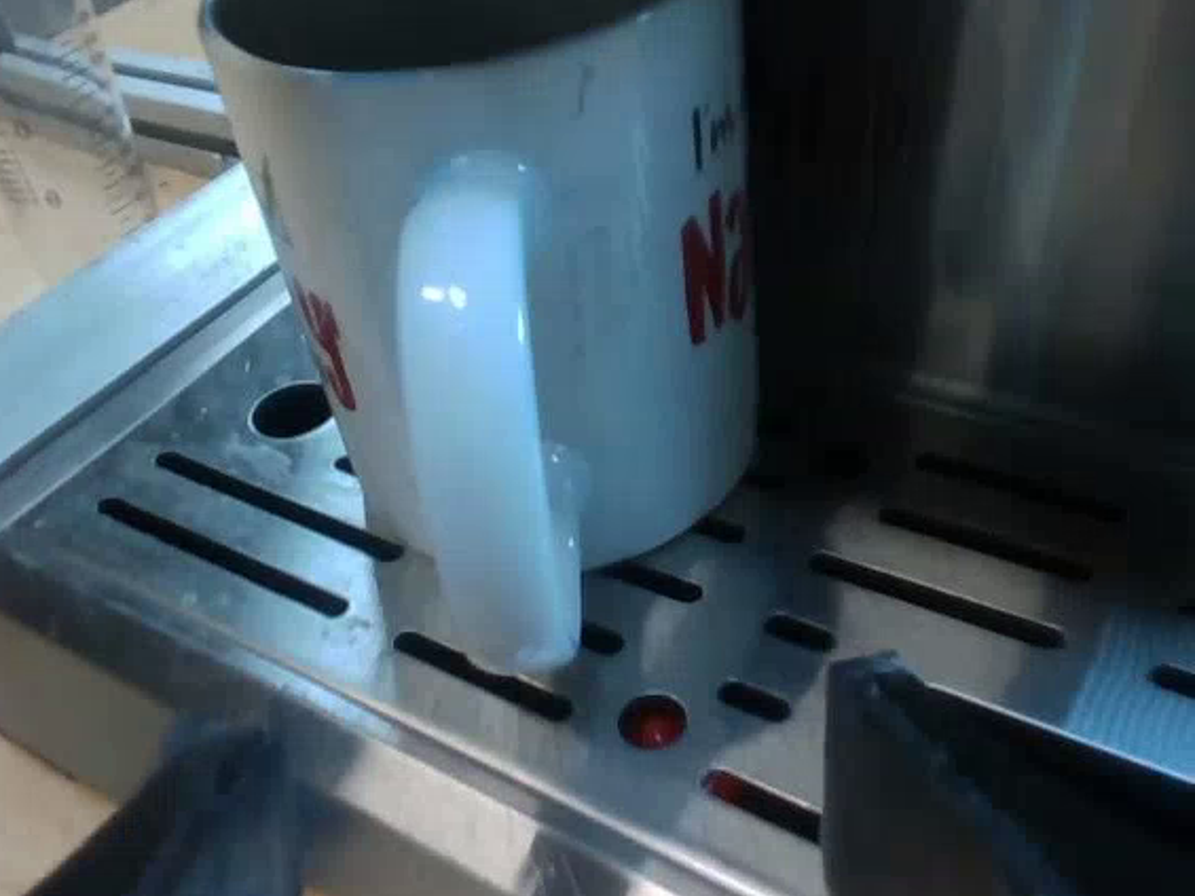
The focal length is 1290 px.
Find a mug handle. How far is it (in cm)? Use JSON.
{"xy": [485, 449], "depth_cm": 15.4}
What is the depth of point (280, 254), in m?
0.21
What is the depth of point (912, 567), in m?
0.22
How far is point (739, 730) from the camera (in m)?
0.20
